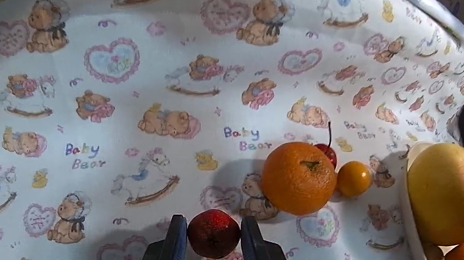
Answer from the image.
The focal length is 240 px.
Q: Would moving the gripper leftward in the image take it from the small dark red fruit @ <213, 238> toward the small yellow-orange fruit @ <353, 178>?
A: no
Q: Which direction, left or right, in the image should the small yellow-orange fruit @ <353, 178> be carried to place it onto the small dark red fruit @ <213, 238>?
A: left
